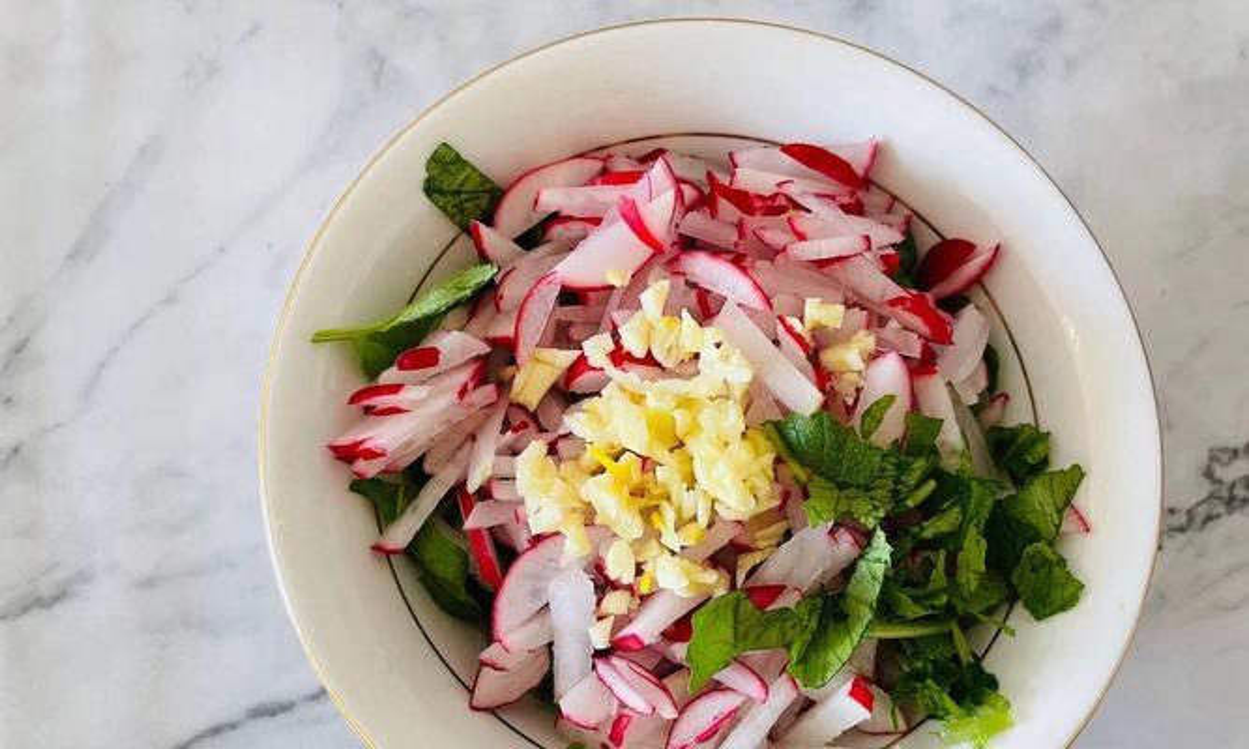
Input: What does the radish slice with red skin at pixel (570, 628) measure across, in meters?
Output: Somewhere near 0.008 meters.
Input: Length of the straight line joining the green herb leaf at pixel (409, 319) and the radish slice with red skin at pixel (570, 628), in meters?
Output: That's roughly 0.076 meters.
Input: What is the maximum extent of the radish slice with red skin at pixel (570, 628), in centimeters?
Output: Roughly 2.8 centimeters at its longest.
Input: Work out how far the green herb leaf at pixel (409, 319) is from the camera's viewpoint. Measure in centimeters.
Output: About 46.6 centimeters from the camera.
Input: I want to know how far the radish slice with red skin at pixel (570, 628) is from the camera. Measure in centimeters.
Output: I'd estimate 46.2 centimeters.
